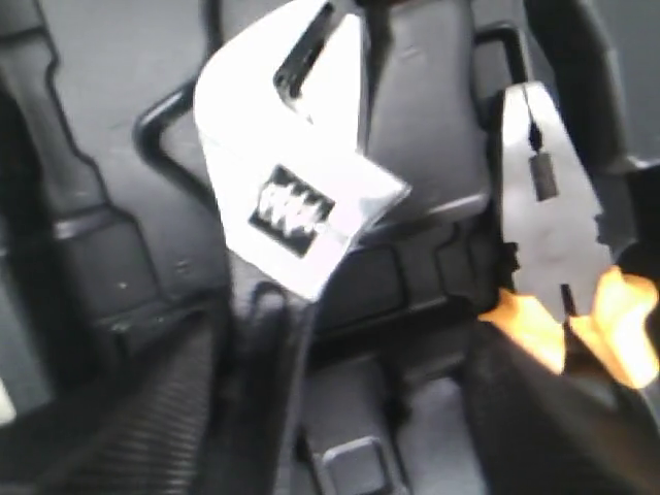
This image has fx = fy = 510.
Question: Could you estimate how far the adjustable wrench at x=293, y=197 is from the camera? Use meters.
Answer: about 0.115 m

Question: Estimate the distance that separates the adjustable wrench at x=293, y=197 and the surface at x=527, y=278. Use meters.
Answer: about 0.073 m

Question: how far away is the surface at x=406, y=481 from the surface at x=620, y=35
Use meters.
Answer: about 0.125 m

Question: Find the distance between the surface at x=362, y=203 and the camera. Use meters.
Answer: about 0.116 m

